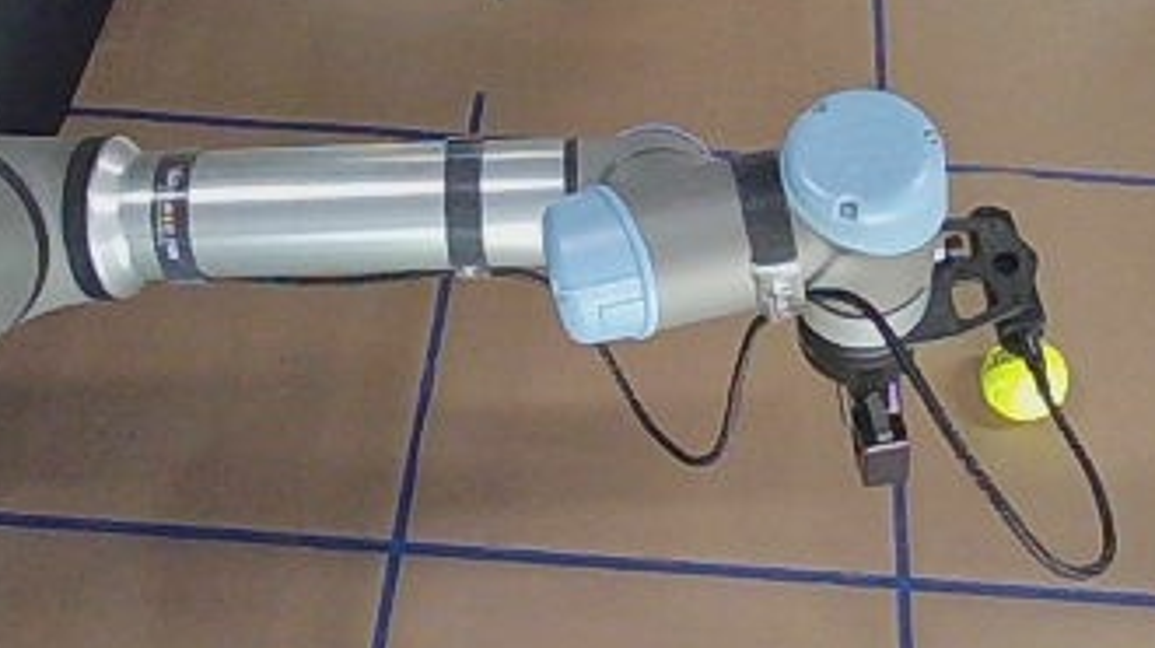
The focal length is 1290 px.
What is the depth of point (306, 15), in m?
1.343
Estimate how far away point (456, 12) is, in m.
1.347
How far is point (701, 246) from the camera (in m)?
0.602
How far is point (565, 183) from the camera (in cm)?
72.7
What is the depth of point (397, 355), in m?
1.119
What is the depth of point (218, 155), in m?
0.740
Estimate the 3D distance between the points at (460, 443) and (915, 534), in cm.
37.6
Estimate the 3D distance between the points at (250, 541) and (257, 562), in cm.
2.0
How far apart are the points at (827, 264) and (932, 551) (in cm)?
50.4
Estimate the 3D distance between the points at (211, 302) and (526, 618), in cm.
40.5
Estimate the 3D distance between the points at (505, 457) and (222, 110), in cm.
47.0
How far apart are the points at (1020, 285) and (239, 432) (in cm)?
67.2
